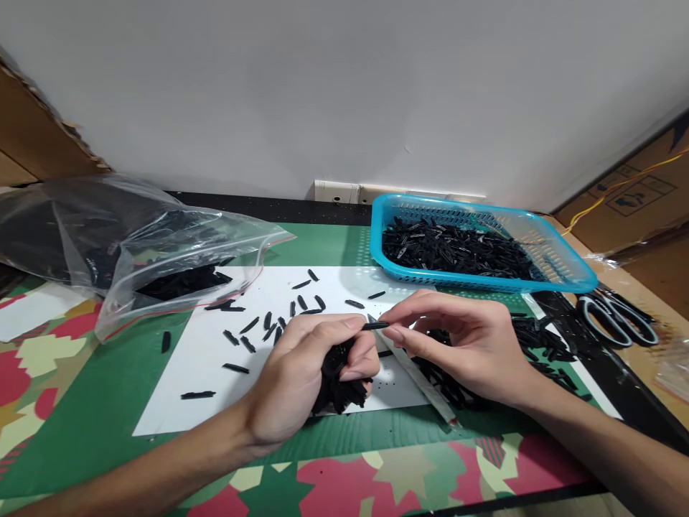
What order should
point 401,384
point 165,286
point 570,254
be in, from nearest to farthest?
point 401,384, point 165,286, point 570,254

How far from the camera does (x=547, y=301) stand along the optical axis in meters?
0.32

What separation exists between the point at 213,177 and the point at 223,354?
0.36m

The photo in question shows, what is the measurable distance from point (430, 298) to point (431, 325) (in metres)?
0.07

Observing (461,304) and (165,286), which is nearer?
(461,304)

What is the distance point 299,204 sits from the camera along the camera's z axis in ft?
1.47

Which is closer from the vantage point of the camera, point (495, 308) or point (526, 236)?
point (495, 308)

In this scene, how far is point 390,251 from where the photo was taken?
0.33 metres

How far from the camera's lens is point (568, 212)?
459 mm

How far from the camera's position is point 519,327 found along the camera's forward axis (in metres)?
0.27

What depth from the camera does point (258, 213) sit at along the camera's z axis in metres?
0.41

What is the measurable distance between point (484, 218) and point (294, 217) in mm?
338

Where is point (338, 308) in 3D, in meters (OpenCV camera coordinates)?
(-0.006, 0.081, 0.282)

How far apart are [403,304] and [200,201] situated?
42.8 cm

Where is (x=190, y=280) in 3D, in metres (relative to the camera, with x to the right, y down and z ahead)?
(-0.171, 0.032, 0.273)

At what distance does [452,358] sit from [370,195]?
0.39 metres

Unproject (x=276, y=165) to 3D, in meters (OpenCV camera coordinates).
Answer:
(-0.109, -0.202, 0.384)

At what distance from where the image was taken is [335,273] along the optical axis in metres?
0.32

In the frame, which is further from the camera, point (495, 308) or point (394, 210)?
point (394, 210)

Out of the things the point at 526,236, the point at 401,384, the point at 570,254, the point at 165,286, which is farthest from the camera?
the point at 526,236

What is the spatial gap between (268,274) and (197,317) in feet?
0.31

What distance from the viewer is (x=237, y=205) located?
422mm

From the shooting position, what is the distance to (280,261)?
0.33m
